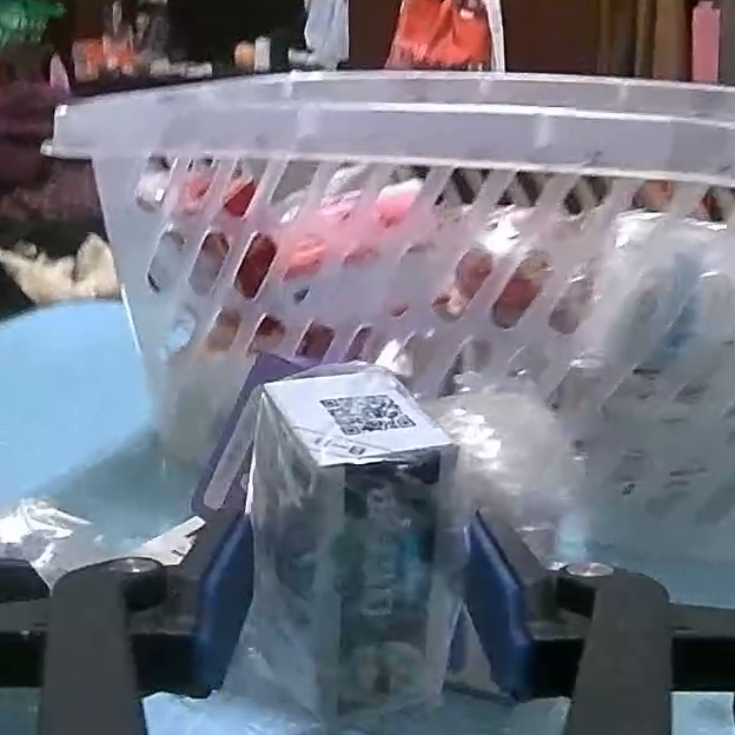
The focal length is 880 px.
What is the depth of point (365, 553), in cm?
12.3
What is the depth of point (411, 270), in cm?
24.6
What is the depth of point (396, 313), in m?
0.25
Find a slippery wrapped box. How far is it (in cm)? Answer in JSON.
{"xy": [356, 548], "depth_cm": 12.3}
